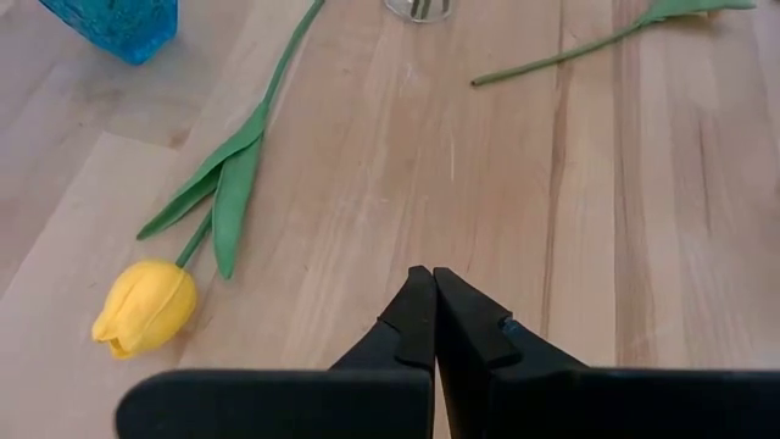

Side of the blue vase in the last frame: left.
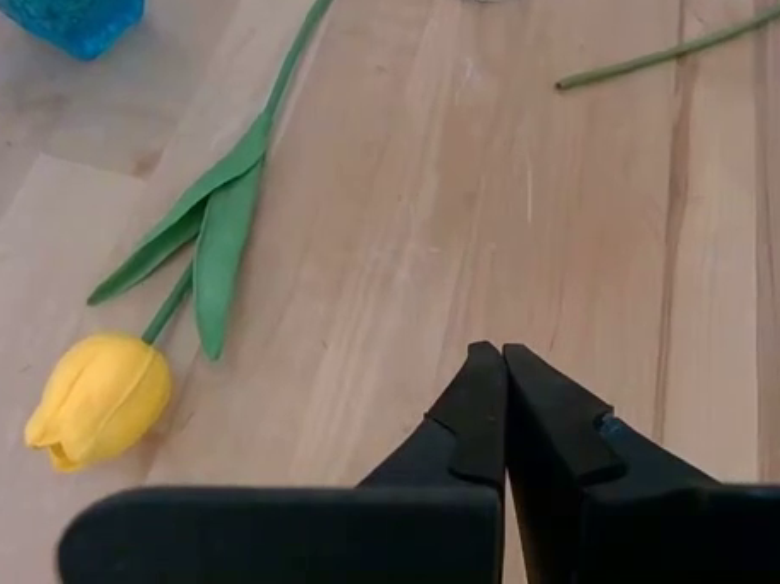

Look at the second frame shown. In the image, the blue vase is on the left.
